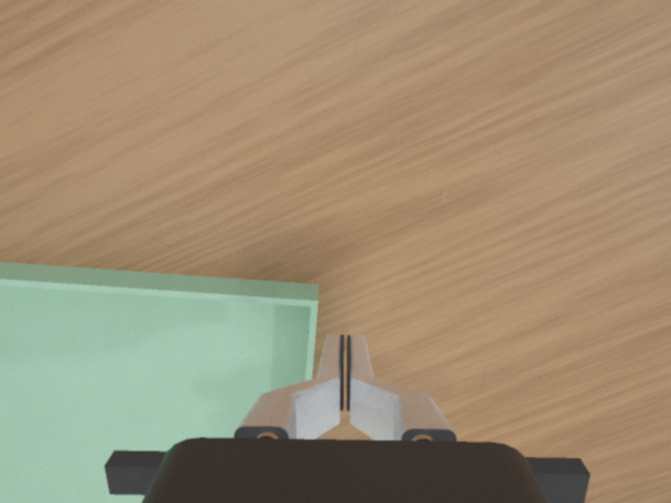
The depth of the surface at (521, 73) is 18.4 centimetres.
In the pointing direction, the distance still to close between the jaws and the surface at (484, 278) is 5.6 centimetres.
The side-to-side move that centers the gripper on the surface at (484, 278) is 6.1 centimetres right.
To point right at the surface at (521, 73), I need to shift 6.7 centimetres right and 9.0 centimetres up.
